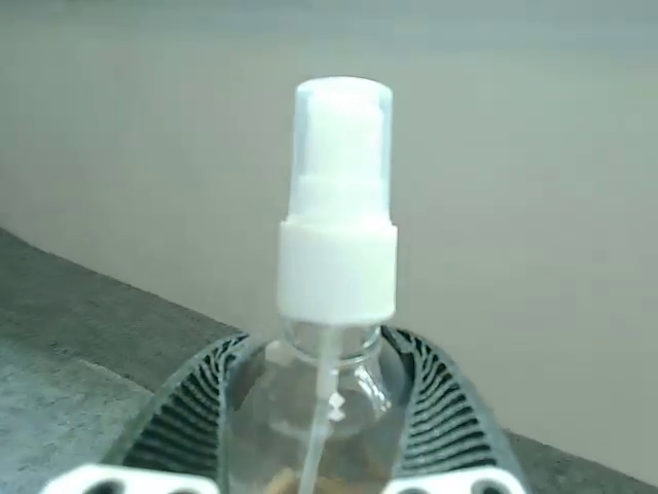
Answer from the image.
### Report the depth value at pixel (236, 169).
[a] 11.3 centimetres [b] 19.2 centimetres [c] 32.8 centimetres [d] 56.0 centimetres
c

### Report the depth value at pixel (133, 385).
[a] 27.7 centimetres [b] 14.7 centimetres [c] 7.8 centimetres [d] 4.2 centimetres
a

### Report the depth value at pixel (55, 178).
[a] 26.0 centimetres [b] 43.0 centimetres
b

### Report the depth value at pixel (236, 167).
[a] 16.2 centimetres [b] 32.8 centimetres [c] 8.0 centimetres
b

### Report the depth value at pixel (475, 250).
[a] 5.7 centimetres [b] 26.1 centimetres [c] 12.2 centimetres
b

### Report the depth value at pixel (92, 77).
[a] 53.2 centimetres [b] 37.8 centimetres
b

